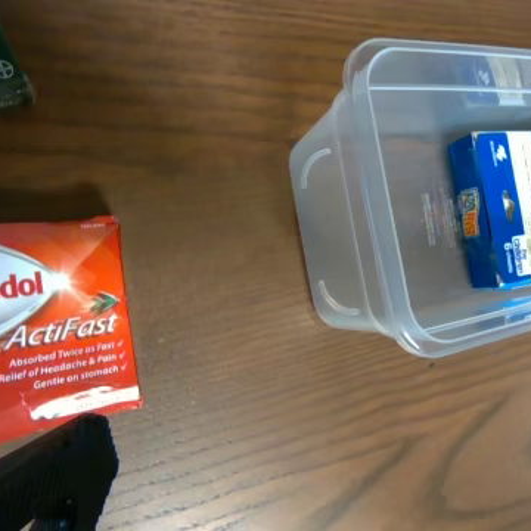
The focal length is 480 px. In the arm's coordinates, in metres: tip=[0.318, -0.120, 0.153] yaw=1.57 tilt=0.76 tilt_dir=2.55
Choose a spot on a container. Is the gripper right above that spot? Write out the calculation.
Container: at (429, 90)
Spot straight below the gripper: (175, 377)
Offset right in the picture: about 0.107 m
Offset up in the picture: about 0.147 m
Picture right, in the arm's axes = (cos(yaw), sin(yaw)) = (cos(1.57), sin(1.57)) = (0.001, 1.000)
Picture up, in the arm's axes = (-sin(yaw), cos(yaw)) = (-1.000, 0.001)
Move = offset right * picture right + offset up * picture up = 0.107 * (0.001, 1.000) + 0.147 * (-1.000, 0.001) = (-0.147, 0.107) m
New position = tip + move = (0.318, -0.120) + (-0.147, 0.107) = (0.171, -0.013) m
Length of the move = sqrt((-0.147)^2 + 0.107^2) = 0.182 m
Lined up (within 0.02 m)? 0.182 >= 0.02, so no
